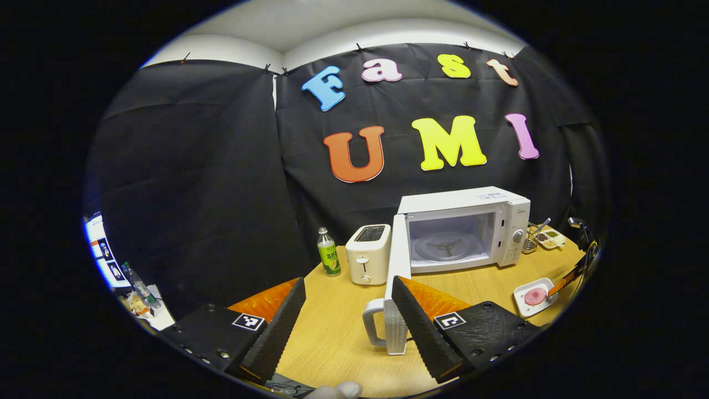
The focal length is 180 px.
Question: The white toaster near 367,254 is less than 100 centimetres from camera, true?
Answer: Yes

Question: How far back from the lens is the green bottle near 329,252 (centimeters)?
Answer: Roughly 55.2 centimetres

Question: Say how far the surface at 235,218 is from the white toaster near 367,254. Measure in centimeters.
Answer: Roughly 60.2 centimetres

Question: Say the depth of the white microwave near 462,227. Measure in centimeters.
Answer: Roughly 60.3 centimetres

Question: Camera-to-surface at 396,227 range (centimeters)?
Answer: Roughly 37.3 centimetres

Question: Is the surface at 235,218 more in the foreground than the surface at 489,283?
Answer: No

